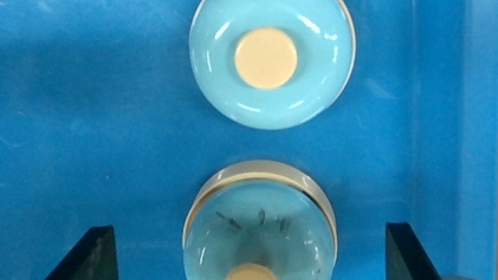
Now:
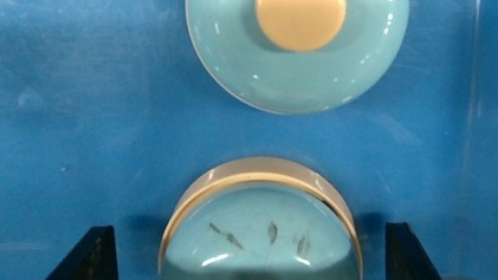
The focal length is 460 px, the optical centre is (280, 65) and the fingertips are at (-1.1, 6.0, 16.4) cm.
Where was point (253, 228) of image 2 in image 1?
[248, 214]
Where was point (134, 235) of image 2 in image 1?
[164, 223]
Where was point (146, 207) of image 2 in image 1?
[172, 201]
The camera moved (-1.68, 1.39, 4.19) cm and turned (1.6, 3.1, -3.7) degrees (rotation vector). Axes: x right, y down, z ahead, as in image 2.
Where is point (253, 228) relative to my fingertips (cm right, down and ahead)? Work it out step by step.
Match in image 1: (248, 214)
Lens distortion: small
With the camera's turn undone = (248, 214) rotated by (-1.6, -3.1, 3.7) degrees = (212, 226)
Shift in x = 212 - 253 = -41 px
Pixels from centre = 212 - 280 = -68 px
Depth = (focal length * move right - pixels from centre * move ahead) / shift = (460 * (-1.68) - (-68) * 4.19) / (-41) = (-772.8 - (-284.92)) / (-41) = -487.88 / (-41) = 11.9 cm
Right of the camera = (x - centre x) * depth / focal length = (253 - 280) * 11.9 / 460 = -0.7 cm
Down from the camera = (y - centre y) * depth / focal length = (228 - 65) * 11.9 / 460 = 4.2 cm
Offset = (right, down, depth) - fingertips = (-0.7, 4.2, 11.9) - (-1.1, 6.0, 16.4) = (0.4, -1.8, -4.5) cm
Between the fingers? no
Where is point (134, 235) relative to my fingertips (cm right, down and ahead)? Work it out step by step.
Match in image 1: (164, 223)
Lens distortion: small
With the camera's turn undone = (164, 223) rotated by (-1.6, -3.1, 3.7) degrees = (125, 231)
Shift in x = 125 - 134 = -9 px, too small to triangulate
Depth: about 15.5 cm
Right of the camera = (x - centre x) * depth / focal length = (134 - 280) * 15.5 / 460 = -4.9 cm
Down from the camera = (y - centre y) * depth / focal length = (235 - 65) * 15.5 / 460 = 5.7 cm
Offset = (right, down, depth) - fingertips = (-4.9, 5.7, 15.5) - (-1.1, 6.0, 16.4) = (-3.8, -0.3, -0.9) cm
Between the fingers? maybe
